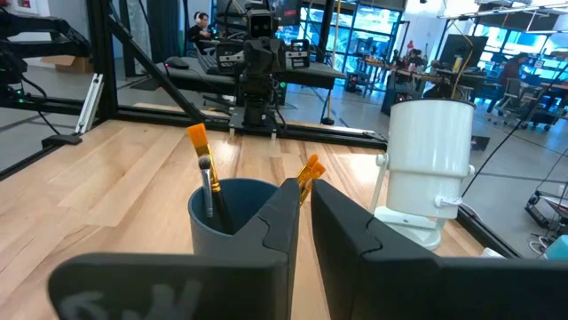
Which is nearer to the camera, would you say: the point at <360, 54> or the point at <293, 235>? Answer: The point at <293, 235>
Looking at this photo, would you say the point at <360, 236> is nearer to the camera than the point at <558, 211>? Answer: Yes
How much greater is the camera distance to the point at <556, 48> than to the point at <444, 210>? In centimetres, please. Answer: Roughly 390 centimetres
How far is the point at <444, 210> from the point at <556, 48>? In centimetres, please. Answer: Roughly 580 centimetres
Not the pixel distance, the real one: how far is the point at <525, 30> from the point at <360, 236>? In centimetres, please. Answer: Roughly 583 centimetres
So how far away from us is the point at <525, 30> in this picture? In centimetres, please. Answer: Roughly 421 centimetres
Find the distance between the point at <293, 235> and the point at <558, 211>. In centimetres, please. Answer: Roughly 318 centimetres
